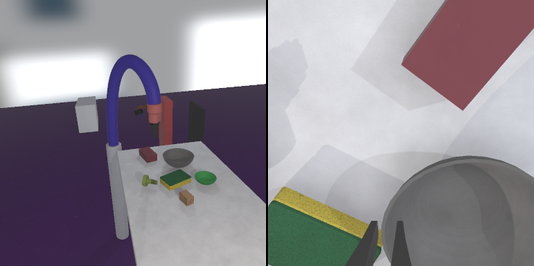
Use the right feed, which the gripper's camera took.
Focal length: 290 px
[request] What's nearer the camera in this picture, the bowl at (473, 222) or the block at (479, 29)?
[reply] the block
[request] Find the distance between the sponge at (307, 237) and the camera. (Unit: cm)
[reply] 29 cm
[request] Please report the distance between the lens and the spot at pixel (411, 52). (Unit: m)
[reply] 0.21 m
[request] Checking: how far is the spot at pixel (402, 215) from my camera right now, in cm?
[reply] 28 cm
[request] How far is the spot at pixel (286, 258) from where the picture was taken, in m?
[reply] 0.30 m
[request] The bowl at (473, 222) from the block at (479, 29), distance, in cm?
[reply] 19 cm
